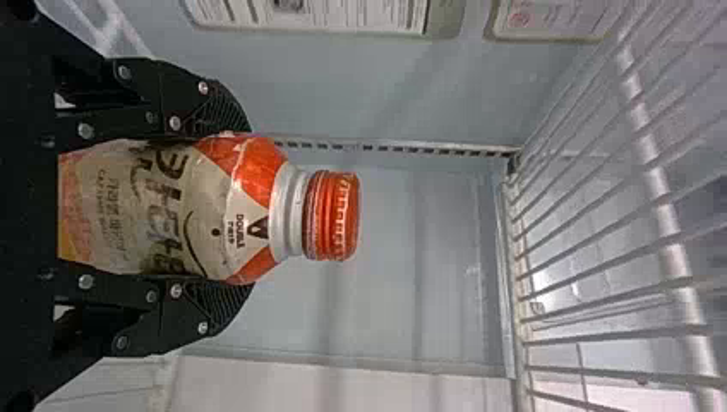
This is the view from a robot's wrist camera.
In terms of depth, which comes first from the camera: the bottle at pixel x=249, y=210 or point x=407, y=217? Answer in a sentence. The nearer one is the bottle at pixel x=249, y=210.
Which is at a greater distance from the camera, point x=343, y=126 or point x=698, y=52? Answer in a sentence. Point x=343, y=126 lies farther out.
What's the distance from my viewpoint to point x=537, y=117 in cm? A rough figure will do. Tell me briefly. 29 cm or so.
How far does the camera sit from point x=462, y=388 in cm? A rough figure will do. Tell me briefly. Around 29 cm.
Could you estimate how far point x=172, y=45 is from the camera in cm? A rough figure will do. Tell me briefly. Around 25 cm.
